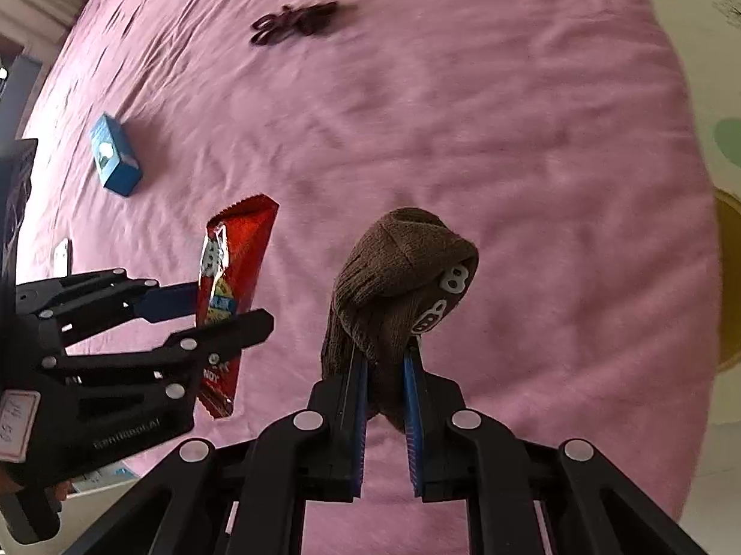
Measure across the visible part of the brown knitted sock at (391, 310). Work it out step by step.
Actual size ≈ 3.5 cm
Endpoints: (334, 284), (429, 328)
Apparent size = sqrt((429 - 334)^2 + (328 - 284)^2) = 105 px
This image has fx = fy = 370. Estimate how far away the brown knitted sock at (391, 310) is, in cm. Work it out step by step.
Depth = focal length * actual size / apparent size = 370 * 3.5 / 105 = 12.3 cm
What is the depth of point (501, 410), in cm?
22.2
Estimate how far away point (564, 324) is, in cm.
22.1
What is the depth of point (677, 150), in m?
0.21
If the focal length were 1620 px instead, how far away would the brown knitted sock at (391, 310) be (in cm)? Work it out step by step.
Depth = focal length * actual size / apparent size = 1620 * 3.5 / 105 = 54.0 cm
